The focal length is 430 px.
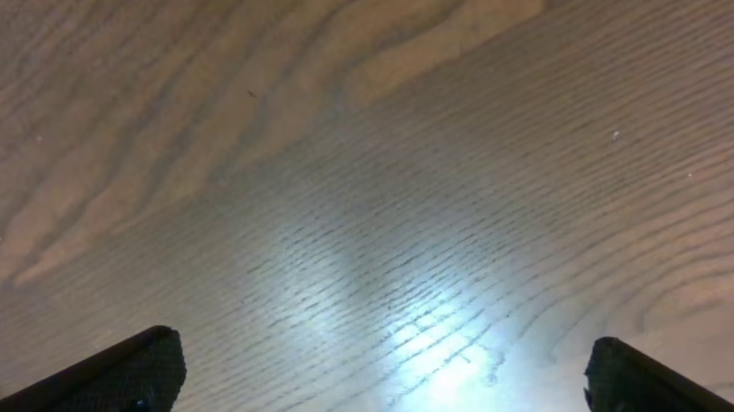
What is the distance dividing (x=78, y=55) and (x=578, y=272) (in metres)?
0.27

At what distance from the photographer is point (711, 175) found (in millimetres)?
201

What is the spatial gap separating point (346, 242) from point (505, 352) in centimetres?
11.2

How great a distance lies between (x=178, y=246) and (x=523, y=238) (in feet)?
0.61

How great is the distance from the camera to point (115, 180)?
232mm

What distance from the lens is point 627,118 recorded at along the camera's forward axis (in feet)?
0.65

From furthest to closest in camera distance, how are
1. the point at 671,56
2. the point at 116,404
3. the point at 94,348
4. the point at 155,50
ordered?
the point at 94,348 → the point at 155,50 → the point at 671,56 → the point at 116,404

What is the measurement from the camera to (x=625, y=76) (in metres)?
0.19

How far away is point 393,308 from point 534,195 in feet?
0.32

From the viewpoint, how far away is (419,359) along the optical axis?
0.25m

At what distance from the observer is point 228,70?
8.17 inches

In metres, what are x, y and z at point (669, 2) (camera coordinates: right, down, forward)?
(0.130, -0.088, 0.180)

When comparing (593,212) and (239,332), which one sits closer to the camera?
(593,212)

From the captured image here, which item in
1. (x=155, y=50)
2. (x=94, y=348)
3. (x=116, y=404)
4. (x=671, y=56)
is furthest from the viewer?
(x=94, y=348)

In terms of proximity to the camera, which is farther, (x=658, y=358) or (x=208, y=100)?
(x=658, y=358)

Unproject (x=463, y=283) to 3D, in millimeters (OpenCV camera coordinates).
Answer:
(52, 42, 232)

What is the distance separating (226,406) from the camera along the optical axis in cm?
27.6

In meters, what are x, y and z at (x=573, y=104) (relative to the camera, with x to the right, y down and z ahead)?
(0.096, -0.047, 0.197)

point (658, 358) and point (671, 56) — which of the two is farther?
point (658, 358)

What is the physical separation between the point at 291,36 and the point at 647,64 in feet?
0.53

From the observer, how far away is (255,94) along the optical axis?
0.21 meters

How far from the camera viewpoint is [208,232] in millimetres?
237

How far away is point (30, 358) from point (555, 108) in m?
0.34
